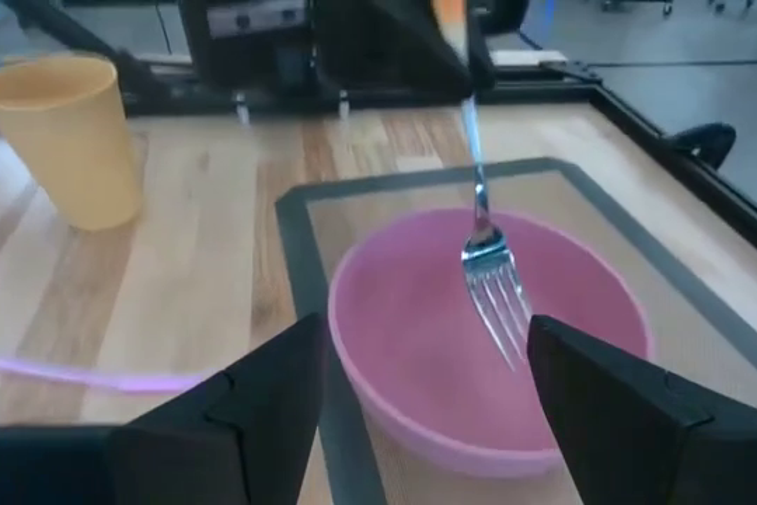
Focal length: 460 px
What is the projected distance from the fingertips to the silver fork seen at (495,289) along the approach direction? Tell me briefly.

Roughly 0.08 metres ahead of the tips.

Is the silver fork seen at (495,289) on the left or right of the gripper as seen in the photo? Tell me briefly.

right

Which direction, left or right, aligns the end effector with the pink bowl seen at (443,394)? Tell me briefly.

Right, judging by the image.

What distance is the pink bowl seen at (443,394) from the camera at? Tell me briefly.

Close to 0.25 metres.

How much up-down offset separates the pink bowl seen at (443,394) from the TCP's approach line in the tool frame? Tell me briefly.

A correction of 0.10 metres down.

